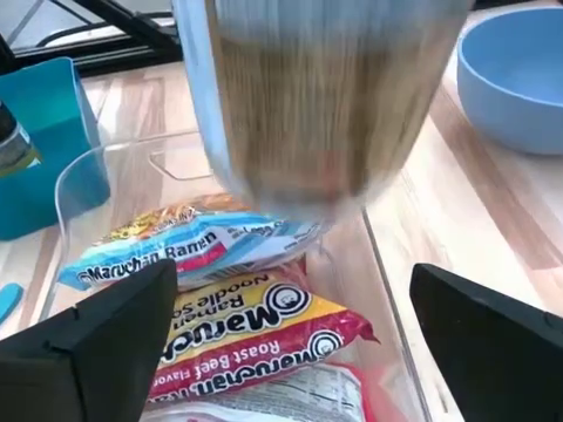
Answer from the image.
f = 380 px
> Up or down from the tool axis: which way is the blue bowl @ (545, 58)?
Go up.
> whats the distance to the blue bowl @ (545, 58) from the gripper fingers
Estimated at 37.7 centimetres.
